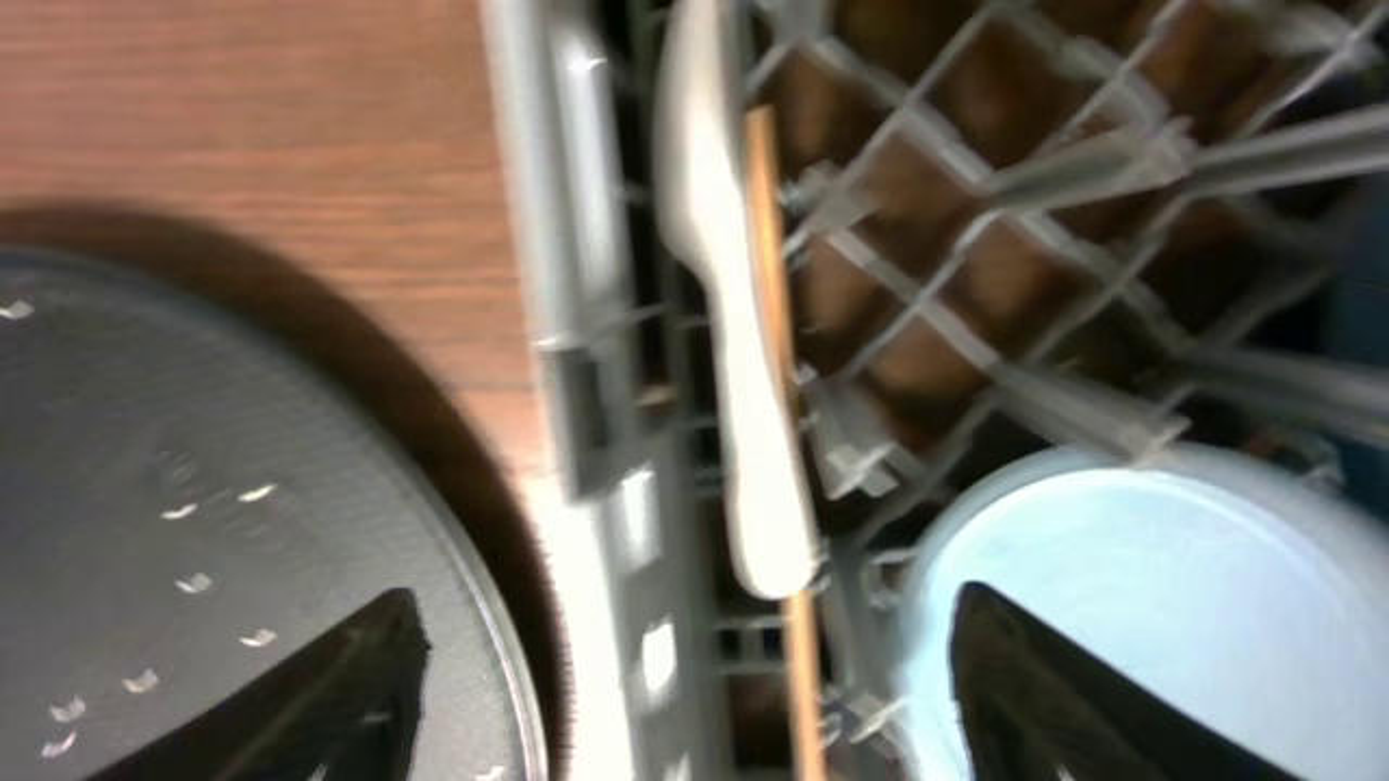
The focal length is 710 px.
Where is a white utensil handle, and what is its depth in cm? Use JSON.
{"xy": [765, 491], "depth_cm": 20.3}
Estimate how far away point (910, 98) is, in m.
0.199
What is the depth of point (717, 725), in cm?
23.8
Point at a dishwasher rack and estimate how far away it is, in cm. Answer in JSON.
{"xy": [1140, 170], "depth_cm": 12.5}
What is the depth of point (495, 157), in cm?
22.6
